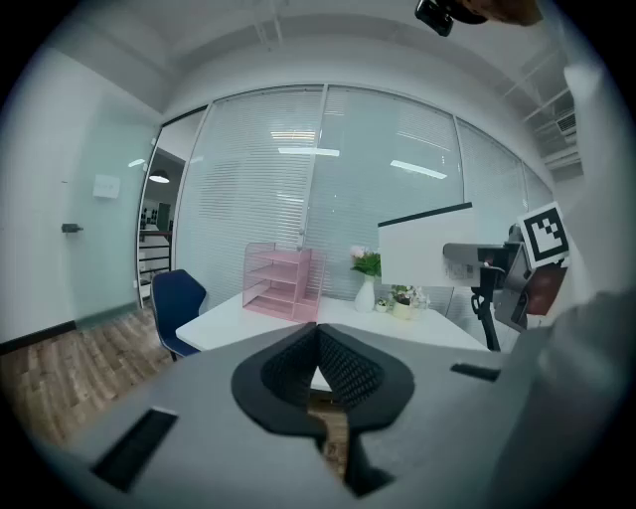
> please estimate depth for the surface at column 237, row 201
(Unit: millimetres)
953 millimetres.
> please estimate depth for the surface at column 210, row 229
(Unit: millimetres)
974 millimetres.
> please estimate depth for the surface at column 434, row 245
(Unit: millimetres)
236 millimetres.
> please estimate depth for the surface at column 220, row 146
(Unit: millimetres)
954 millimetres.
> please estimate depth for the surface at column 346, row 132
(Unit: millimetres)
870 millimetres.
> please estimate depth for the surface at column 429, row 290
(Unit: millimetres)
868 millimetres.
